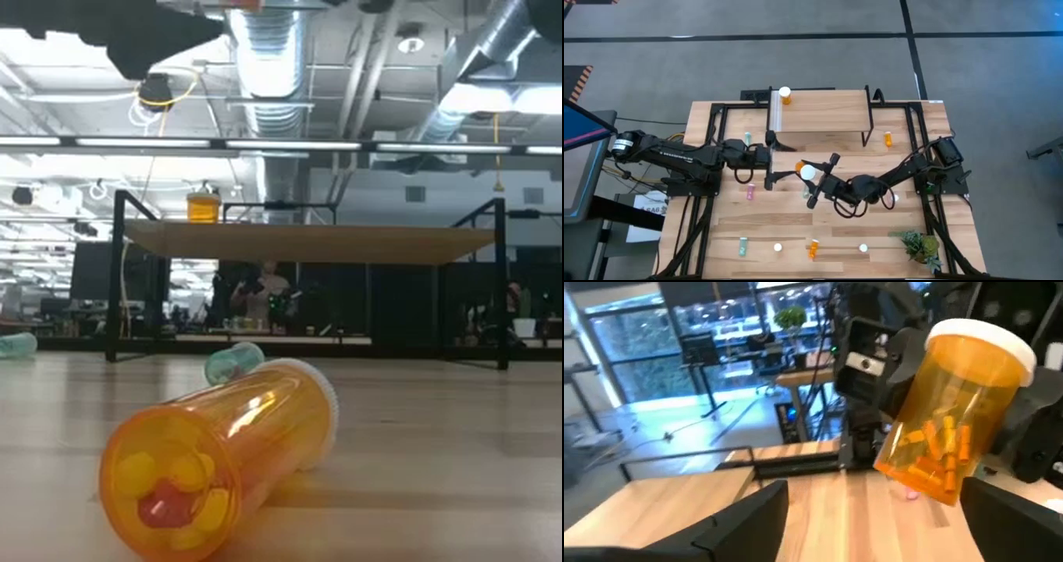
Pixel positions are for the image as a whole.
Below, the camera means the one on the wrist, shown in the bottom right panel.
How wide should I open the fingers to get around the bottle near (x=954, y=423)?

Approximately 38 mm.

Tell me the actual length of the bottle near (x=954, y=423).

Approximately 69 mm.

